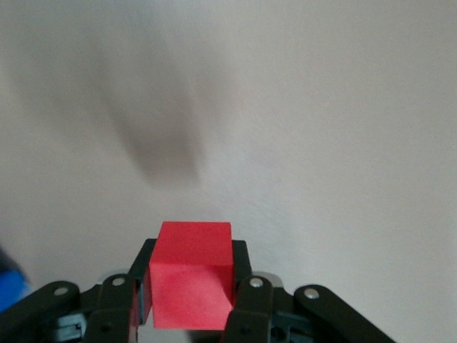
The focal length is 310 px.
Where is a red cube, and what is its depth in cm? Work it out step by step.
Pixel: (192, 265)
Edges: (150, 276), (233, 276)
Size in the image = 233 - 150 = 83 px
Real size ≈ 3.4 cm
Distance from the camera = focal length · real size / size in the image = 310 · 3.4 / 83 = 12.7 cm
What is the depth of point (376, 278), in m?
0.259
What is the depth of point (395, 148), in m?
0.225
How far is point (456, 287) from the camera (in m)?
0.266
